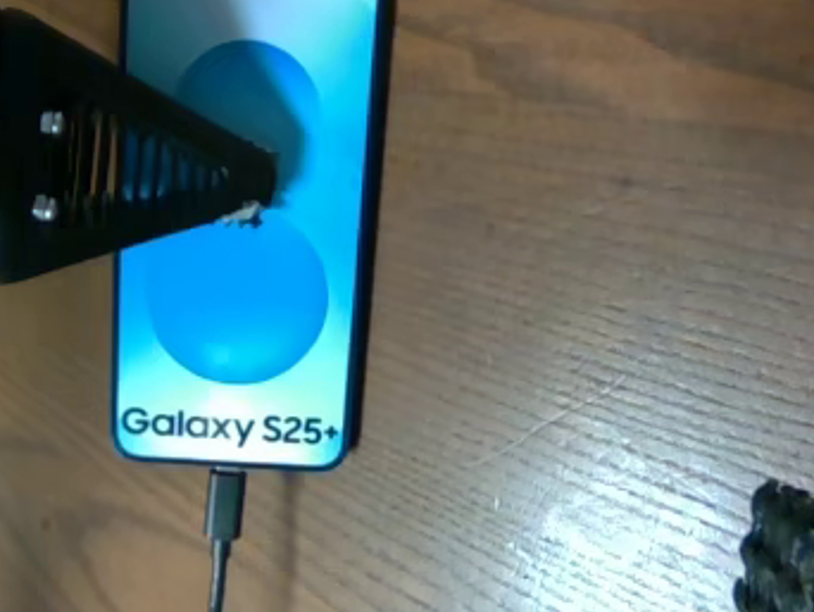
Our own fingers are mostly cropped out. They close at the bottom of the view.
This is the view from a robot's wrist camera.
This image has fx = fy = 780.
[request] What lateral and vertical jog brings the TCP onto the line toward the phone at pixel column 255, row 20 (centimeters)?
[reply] 2.5 to the left / 5.4 up
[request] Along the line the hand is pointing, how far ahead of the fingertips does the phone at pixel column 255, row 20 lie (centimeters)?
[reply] 17.5
